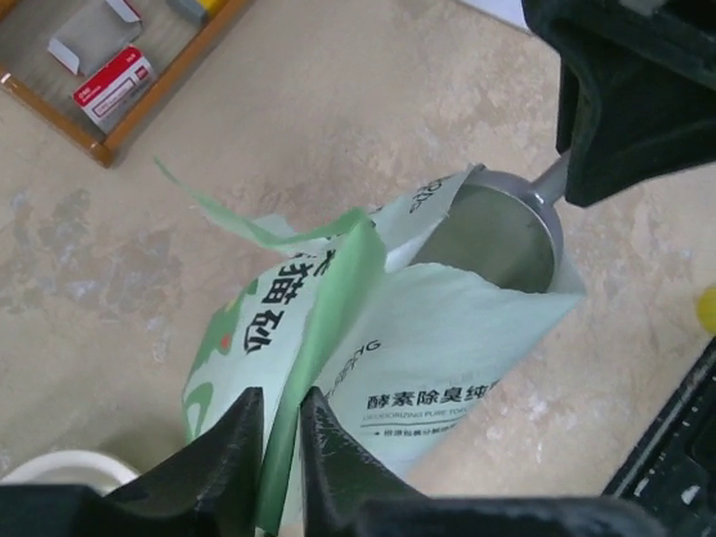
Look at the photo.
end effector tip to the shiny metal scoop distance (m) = 0.14
